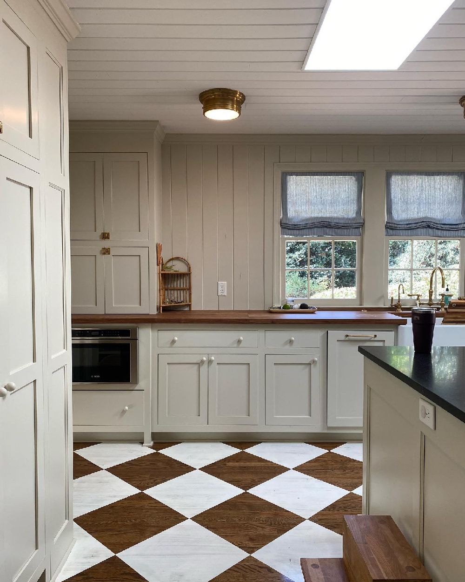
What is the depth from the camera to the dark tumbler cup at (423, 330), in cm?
204.5
